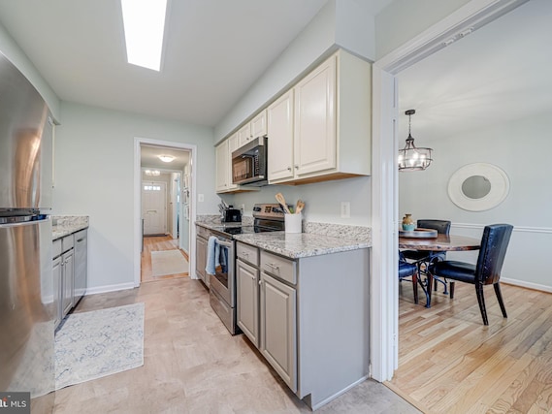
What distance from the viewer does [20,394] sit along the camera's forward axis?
899 mm

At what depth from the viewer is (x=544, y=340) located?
2033 mm

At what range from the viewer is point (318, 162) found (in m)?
1.66

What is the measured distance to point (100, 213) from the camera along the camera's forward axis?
10.2 feet

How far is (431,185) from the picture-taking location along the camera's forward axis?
466 cm

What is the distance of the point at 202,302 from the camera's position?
274 centimetres

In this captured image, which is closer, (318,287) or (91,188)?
(318,287)

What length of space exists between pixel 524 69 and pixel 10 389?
13.4ft

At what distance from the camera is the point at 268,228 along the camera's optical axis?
2.69m

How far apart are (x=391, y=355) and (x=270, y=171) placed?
1.72m

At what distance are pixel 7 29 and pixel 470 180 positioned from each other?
588cm

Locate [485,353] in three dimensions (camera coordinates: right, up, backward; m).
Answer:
(1.65, -1.15, -1.87)

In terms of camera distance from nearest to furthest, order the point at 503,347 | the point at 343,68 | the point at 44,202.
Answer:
the point at 44,202
the point at 343,68
the point at 503,347

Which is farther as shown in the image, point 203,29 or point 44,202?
point 203,29

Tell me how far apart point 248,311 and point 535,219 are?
13.9ft

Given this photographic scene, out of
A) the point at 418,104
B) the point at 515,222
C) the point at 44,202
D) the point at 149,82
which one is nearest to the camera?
the point at 44,202

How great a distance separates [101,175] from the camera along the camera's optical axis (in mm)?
3115

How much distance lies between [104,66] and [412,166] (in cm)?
373

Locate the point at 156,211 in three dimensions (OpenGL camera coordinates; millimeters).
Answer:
(-4559, -185, -8877)

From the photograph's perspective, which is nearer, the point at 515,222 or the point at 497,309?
the point at 497,309

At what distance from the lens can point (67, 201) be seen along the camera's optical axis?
2.93 metres

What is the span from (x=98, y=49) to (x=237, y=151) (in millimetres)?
1498

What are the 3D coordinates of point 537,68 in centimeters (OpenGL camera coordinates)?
(243, 129, -220)
